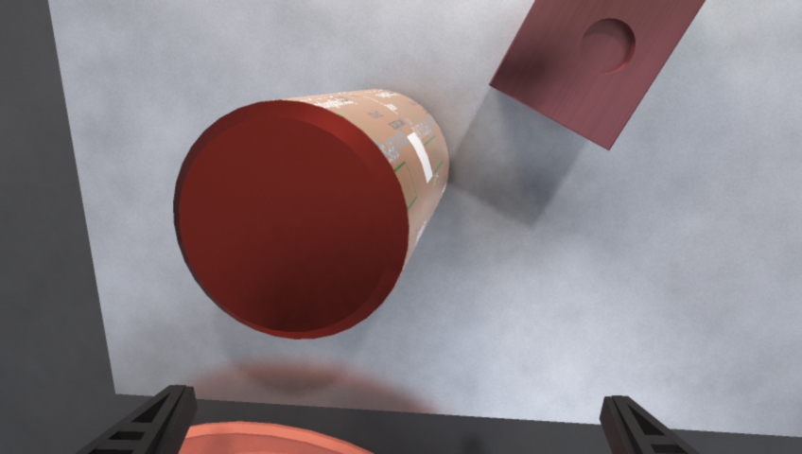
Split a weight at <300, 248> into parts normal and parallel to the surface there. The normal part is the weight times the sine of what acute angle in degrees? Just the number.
90
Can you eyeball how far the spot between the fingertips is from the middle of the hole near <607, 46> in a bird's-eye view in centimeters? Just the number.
10.0
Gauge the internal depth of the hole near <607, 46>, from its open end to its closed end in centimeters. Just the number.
0.7
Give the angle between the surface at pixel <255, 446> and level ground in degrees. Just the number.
30
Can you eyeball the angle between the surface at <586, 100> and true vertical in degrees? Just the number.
90
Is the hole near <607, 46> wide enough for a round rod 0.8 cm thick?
Yes.
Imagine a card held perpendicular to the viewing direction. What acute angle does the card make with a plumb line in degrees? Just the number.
73
